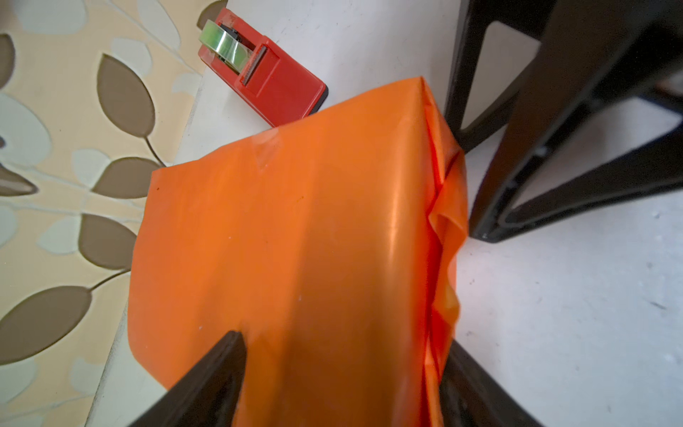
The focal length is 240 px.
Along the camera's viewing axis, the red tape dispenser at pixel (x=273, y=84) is 19.6 centimetres out.
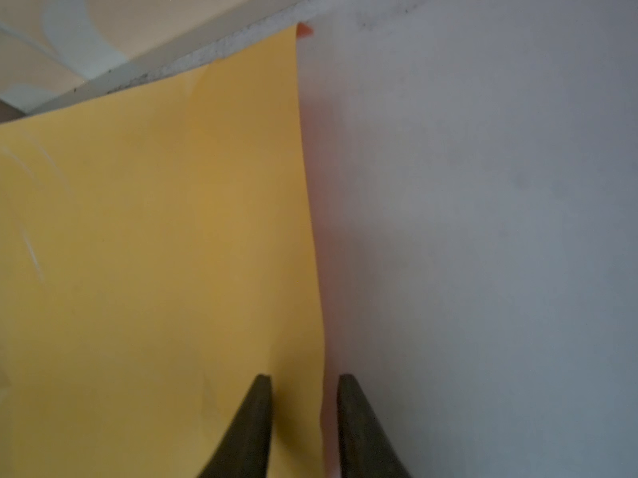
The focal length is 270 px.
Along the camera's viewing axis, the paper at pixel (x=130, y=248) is 12.8 centimetres out.
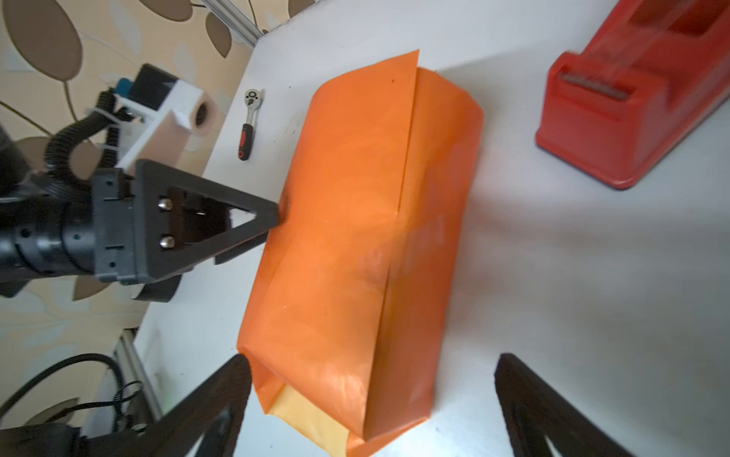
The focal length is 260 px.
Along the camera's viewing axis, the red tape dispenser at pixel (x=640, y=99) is 10.5 centimetres out.
